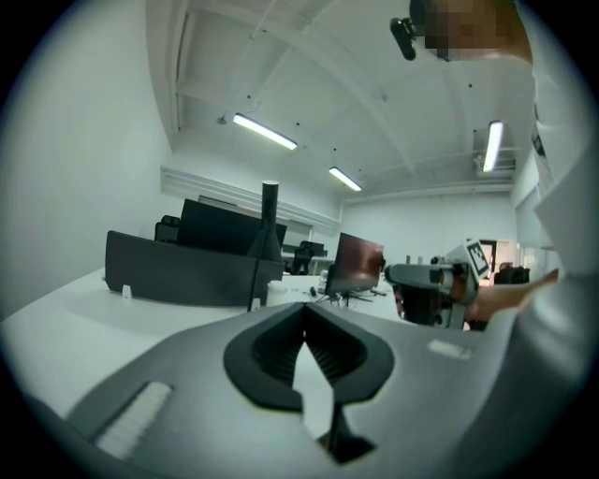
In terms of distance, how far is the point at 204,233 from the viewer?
64.6cm

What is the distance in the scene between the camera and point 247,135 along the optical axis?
2776mm

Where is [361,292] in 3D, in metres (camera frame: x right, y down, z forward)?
(0.565, 0.531, 1.207)

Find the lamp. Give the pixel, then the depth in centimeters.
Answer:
(263, 245), 42.4 centimeters

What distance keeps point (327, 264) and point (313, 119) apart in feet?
13.538

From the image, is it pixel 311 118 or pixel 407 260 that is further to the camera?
pixel 407 260

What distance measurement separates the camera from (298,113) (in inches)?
86.61

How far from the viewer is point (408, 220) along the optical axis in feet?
10.832

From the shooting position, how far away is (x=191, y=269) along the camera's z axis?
490 mm

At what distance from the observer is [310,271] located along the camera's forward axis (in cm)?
412.6

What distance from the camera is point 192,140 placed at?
2.401 metres

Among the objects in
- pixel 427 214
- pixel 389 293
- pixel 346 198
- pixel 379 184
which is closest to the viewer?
pixel 389 293

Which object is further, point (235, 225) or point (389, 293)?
point (389, 293)

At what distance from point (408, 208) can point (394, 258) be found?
4.819 ft

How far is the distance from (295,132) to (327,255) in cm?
394.6

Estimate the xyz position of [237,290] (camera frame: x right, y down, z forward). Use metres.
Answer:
(-0.299, 0.257, 0.603)

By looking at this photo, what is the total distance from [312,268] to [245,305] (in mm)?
3629

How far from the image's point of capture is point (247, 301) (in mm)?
632
